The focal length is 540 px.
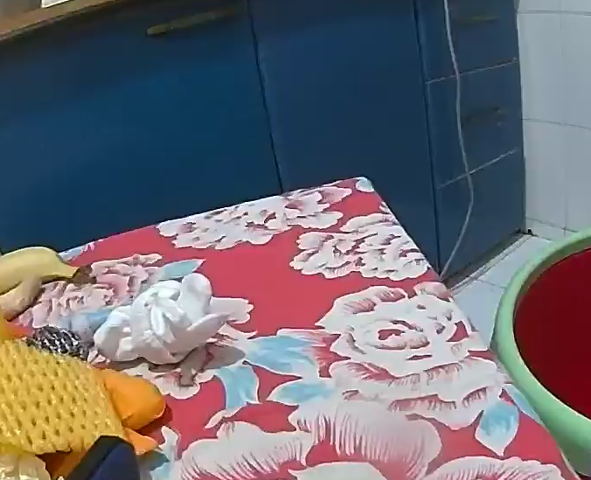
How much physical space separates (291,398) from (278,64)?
0.696m

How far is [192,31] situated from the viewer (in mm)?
749

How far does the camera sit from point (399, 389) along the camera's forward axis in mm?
246

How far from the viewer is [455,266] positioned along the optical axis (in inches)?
50.23

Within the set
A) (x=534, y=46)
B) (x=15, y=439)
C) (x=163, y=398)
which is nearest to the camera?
(x=15, y=439)

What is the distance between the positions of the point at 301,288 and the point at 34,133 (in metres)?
0.497

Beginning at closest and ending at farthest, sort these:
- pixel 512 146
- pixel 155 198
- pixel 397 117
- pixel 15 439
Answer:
pixel 15 439 < pixel 155 198 < pixel 397 117 < pixel 512 146

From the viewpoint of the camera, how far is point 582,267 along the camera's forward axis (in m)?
0.360

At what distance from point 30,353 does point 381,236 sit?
26.3cm

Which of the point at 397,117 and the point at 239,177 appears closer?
the point at 239,177

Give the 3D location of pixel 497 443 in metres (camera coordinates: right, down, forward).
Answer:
(0.083, 0.084, 0.200)

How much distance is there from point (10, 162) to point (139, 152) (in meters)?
0.190

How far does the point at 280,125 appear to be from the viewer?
88.4 cm

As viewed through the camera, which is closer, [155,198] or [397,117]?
[155,198]

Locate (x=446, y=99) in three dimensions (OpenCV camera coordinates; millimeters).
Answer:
(321, -312, 1113)

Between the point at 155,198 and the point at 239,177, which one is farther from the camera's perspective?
the point at 239,177

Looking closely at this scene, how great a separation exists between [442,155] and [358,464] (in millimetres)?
1024

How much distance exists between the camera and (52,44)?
632 millimetres

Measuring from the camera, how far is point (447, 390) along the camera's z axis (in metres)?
0.237

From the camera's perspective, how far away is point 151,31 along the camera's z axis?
706mm

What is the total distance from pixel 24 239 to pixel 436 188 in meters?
0.848

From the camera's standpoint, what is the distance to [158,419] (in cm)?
26.1

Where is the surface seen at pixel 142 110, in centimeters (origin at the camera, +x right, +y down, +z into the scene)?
(-22.3, -18.6, 73.7)
